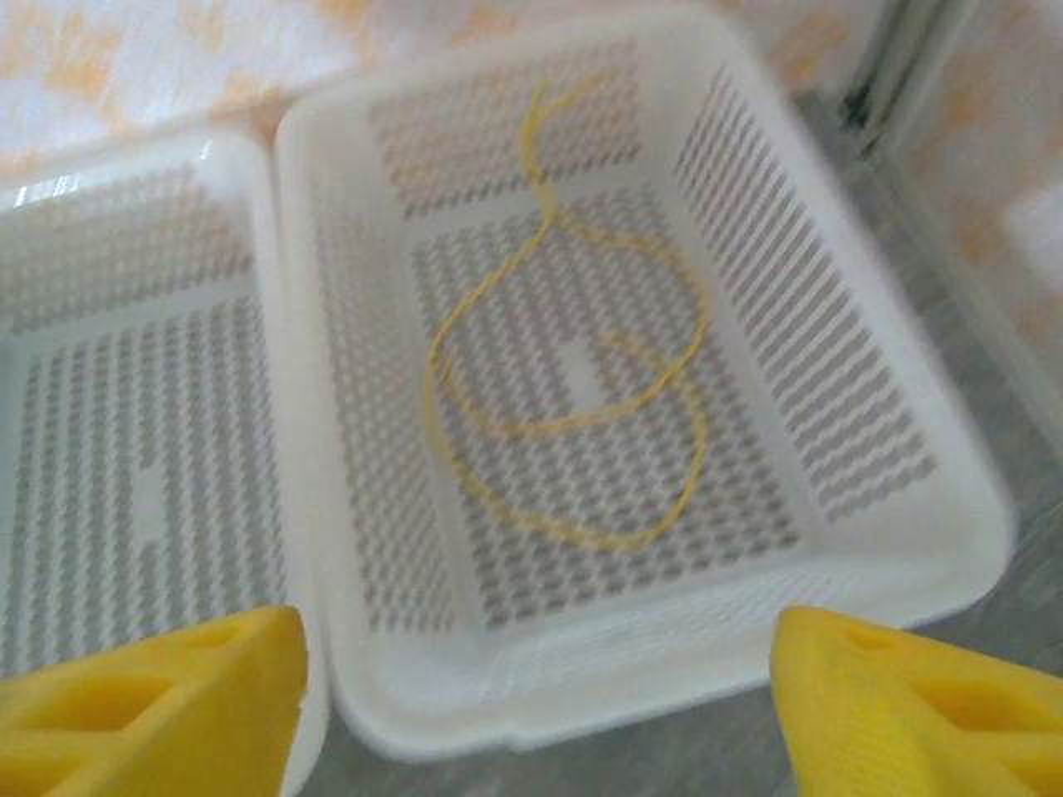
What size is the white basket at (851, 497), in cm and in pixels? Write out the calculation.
Real size: about 27.4 cm
Opposite edges: (292, 458), (894, 286)
Size in pixels = sqrt((894 - 292)^2 + (458 - 286)^2) = 626 px
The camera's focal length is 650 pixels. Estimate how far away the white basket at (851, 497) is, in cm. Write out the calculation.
Depth = focal length * real size / size in pixels = 650 * 27.4 / 626 = 28.5 cm
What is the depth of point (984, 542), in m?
0.239
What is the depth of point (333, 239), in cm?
35.4
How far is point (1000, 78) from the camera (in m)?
0.396
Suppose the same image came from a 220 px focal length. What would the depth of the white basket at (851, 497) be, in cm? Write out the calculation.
Depth = focal length * real size / size in pixels = 220 * 27.4 / 626 = 9.6 cm
